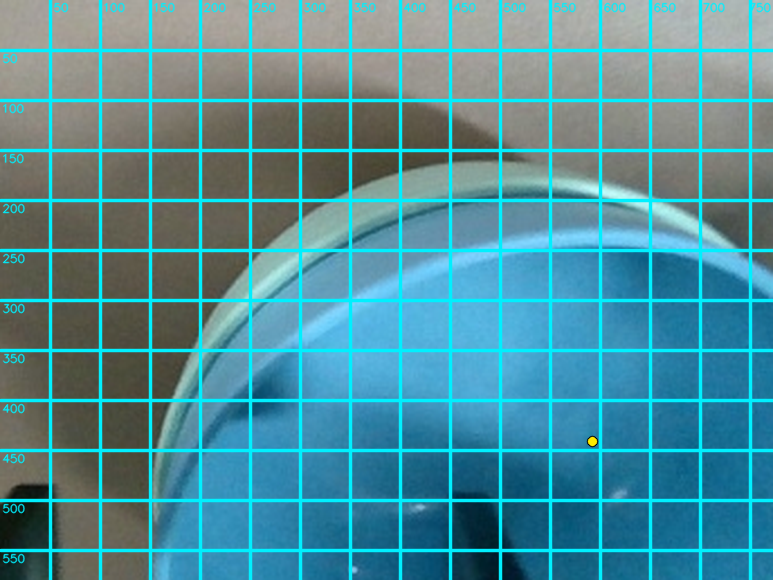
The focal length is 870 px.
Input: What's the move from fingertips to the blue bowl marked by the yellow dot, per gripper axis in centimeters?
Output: right 8.1, up 0.4, forward 5.2
